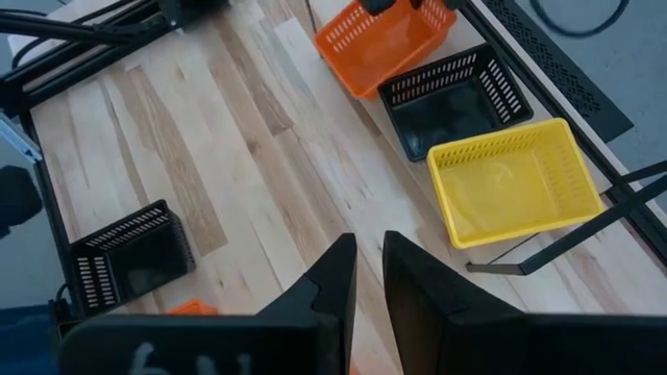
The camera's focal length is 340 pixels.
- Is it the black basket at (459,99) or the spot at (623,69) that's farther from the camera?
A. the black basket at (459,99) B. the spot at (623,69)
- B
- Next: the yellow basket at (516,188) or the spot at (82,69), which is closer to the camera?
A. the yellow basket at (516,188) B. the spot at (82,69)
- A
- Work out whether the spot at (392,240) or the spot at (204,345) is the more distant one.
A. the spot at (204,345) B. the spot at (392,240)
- B
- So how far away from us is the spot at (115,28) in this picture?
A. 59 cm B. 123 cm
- A
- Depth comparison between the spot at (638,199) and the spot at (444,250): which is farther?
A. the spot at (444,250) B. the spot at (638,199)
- A
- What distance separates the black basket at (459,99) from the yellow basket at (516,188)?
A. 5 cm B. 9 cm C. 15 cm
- C
